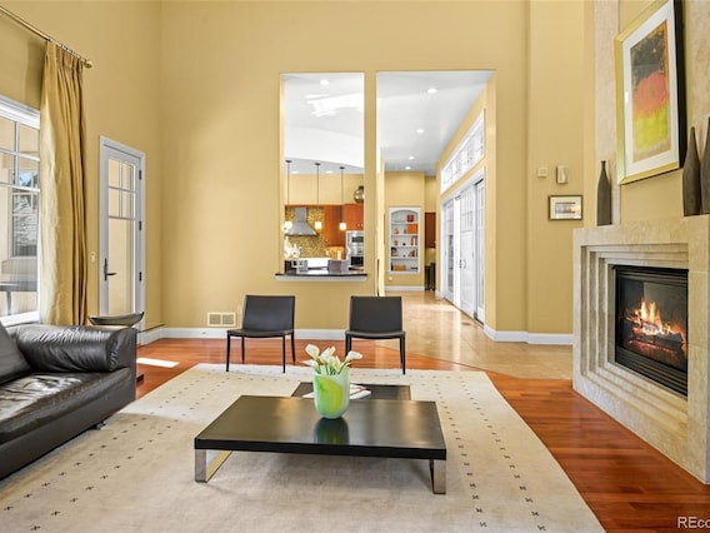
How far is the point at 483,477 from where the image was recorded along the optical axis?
255 centimetres

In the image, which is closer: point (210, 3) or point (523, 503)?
point (523, 503)

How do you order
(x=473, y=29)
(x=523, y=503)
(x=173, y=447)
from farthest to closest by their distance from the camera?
(x=473, y=29)
(x=173, y=447)
(x=523, y=503)

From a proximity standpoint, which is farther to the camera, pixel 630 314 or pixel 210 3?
pixel 210 3

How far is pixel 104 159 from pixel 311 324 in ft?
10.2

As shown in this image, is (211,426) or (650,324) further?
(650,324)

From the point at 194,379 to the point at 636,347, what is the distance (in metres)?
3.68

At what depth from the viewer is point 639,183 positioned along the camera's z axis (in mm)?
3346

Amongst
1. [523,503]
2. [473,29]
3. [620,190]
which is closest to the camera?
[523,503]

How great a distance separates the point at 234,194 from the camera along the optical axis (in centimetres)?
648

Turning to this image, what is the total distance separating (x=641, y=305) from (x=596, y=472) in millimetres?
1408

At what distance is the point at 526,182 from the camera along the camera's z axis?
631cm

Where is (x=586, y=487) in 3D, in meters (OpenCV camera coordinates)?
(1.17, 1.11, 2.47)

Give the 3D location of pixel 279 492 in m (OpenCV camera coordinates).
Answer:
(-0.36, 1.08, 2.36)

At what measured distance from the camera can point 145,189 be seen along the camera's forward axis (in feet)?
20.1

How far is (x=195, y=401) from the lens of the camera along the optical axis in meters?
3.87

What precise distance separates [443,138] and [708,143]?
309 inches

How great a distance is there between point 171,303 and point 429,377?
148 inches

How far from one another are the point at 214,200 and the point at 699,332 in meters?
5.52

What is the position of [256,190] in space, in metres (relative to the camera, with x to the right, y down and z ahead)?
(-1.29, -0.99, 6.44)

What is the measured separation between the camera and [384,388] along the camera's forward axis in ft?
11.2

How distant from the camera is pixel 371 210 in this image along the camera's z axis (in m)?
6.41

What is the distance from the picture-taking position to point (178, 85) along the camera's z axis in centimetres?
653
